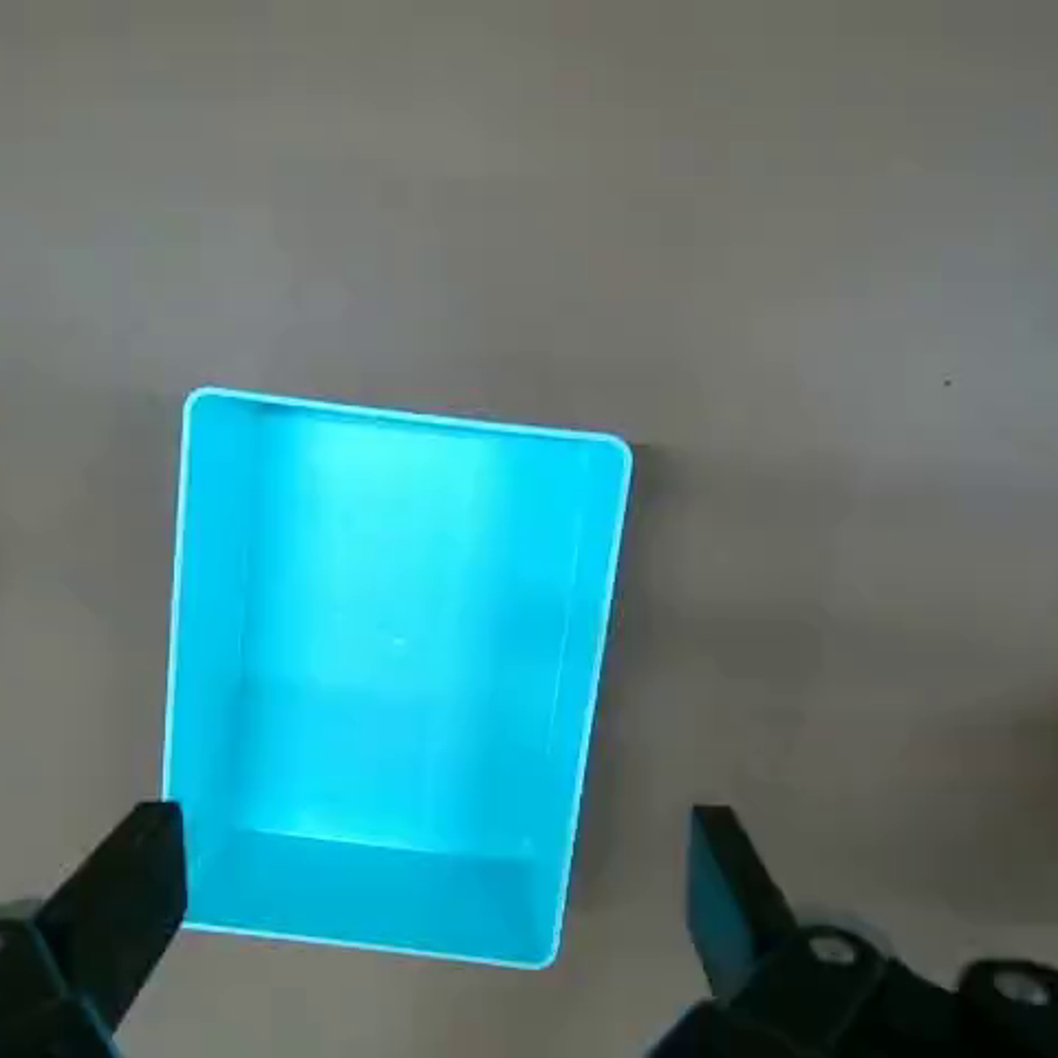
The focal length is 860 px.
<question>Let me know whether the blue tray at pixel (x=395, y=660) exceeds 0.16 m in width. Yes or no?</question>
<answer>yes</answer>
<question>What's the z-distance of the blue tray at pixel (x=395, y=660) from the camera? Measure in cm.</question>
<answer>57.9</answer>
